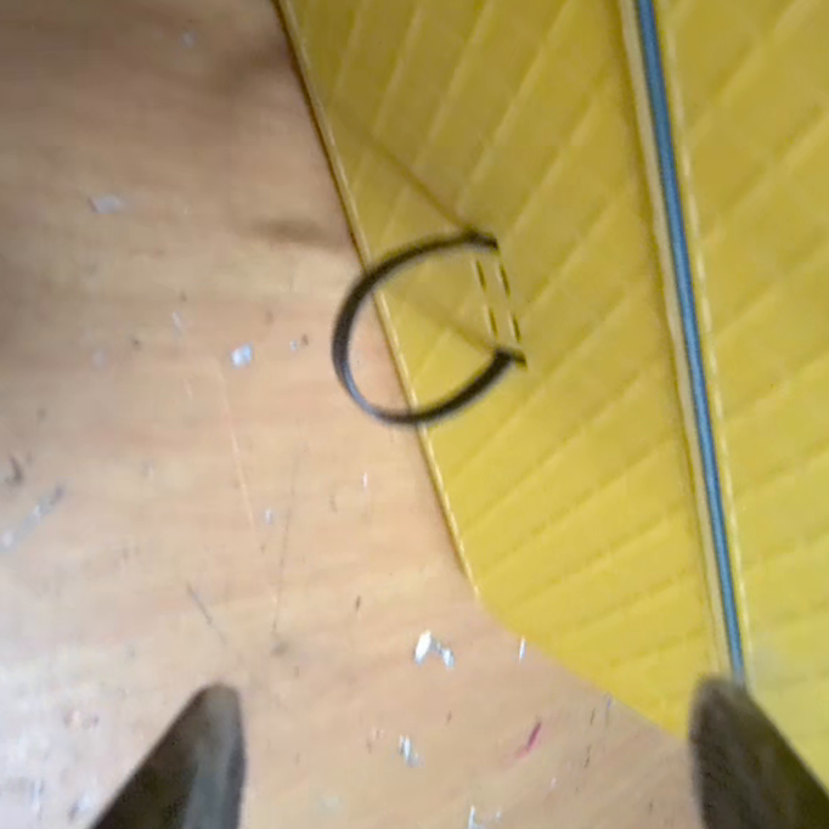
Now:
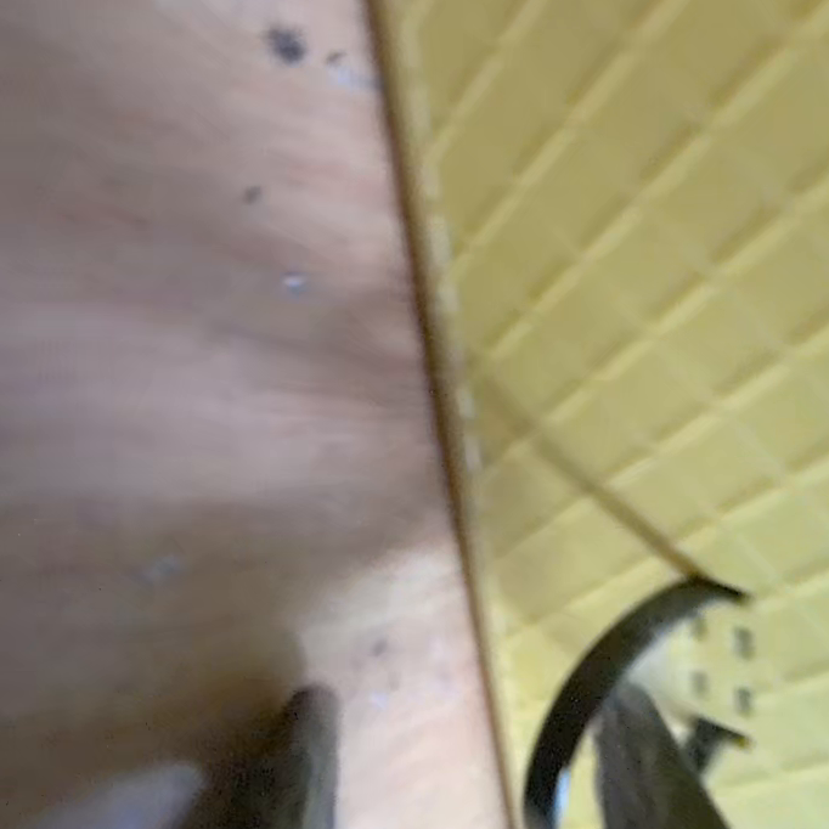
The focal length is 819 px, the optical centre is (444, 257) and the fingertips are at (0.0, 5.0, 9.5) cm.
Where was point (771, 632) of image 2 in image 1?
[512, 269]
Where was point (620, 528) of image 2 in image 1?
[427, 204]
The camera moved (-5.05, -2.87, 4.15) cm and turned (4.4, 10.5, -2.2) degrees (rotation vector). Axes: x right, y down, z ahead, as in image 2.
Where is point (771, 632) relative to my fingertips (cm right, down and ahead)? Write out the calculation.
In image 1: (512, 269)
Lens distortion: small
Corrected for the turn = (512, 269) rotated by (-4.4, -10.5, 2.2) degrees = (360, 332)
Disparity in x = 360 - 771 = -411 px
Pixels from centre = 360 - 444 = -84 px
Depth = (focal length · move right - pixels from centre · move ahead) / disparity = (819 · (-5.05) - (-84) · 4.15) / (-411) = (-4135.95 - (-348.6)) / (-411) = -3787.35 / (-411) = 9.2 cm
Right of the camera ≈ 3.7 cm
Down from the camera ≈ 4.0 cm
From the fingertips = (right, down, depth) - fingertips = (3.7, 4.0, 9.2) - (0.0, 5.0, 9.5) = (3.7, -1.0, -0.3) cm
If I closed now, would that point be between the fingertips? maybe
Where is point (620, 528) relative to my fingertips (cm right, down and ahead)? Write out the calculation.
In image 1: (427, 204)
Lens distortion: small
Corrected for the turn = (427, 204) rotated by (-4.4, -10.5, 2.2) degrees = (276, 263)
Disparity in x = 276 - 620 = -344 px
Pixels from centre = 276 - 444 = -168 px
Depth = (focal length · move right - pixels from centre · move ahead) / disparity = (819 · (-5.05) - (-168) · 4.15) / (-344) = (-4135.95 - (-697.2)) / (-344) = -3438.75 / (-344) = 10.0 cm
Right of the camera ≈ 2.1 cm
Down from the camera ≈ 3.1 cm
From the fingertips = (right, down, depth) - fingertips = (2.1, 3.1, 10.0) - (0.0, 5.0, 9.5) = (2.1, -1.9, 0.5) cm
If I closed now, would that point be between the fingertips? maybe
